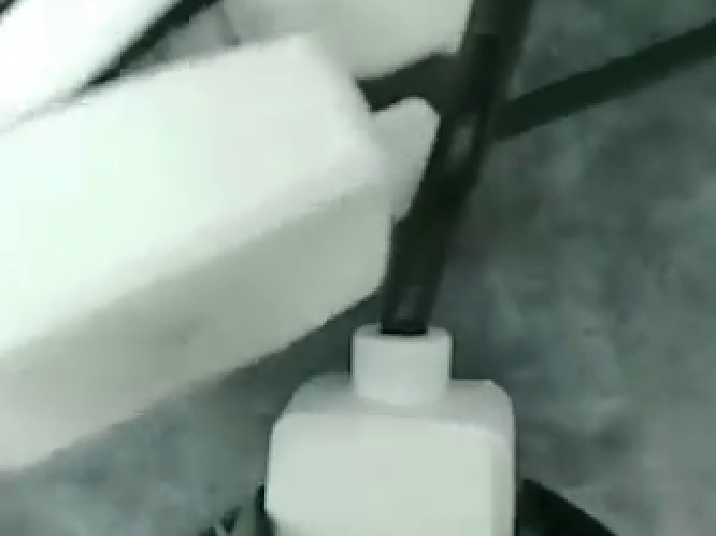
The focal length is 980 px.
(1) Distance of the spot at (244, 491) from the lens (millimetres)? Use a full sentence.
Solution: Measured from the camera, the spot at (244, 491) is 134 mm away.
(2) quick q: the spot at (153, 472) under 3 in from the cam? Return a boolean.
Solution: false
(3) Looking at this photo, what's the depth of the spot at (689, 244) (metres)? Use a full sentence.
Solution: The spot at (689, 244) is at a depth of 0.134 m.
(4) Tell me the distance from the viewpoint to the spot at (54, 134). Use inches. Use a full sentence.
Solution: Measured from the camera, the spot at (54, 134) is 3.3 in away.
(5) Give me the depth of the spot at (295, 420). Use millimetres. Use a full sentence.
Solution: The spot at (295, 420) appears at a camera distance of 109 mm.
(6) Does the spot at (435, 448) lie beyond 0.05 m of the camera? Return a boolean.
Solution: true
